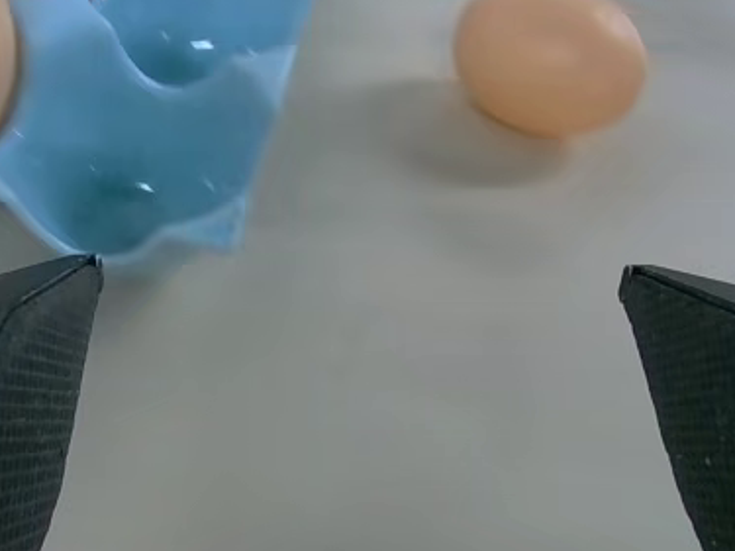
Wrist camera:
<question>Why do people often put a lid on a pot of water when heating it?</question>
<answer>A lid keeps the heat in, so the water boils sooner.</answer>
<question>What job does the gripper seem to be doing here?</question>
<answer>Putting eggs into a holder</answer>
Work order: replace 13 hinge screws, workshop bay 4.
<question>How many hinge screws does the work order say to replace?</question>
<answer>The work order says to replace 13 hinge screws.</answer>
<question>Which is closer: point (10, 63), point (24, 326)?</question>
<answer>Point (24, 326).</answer>
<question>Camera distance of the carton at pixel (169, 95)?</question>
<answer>0.149 m.</answer>
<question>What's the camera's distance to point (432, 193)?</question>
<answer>0.181 m.</answer>
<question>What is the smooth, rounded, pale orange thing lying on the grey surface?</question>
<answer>It looks like an egg.</answer>
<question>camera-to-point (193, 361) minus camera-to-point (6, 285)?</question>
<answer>0.056 m.</answer>
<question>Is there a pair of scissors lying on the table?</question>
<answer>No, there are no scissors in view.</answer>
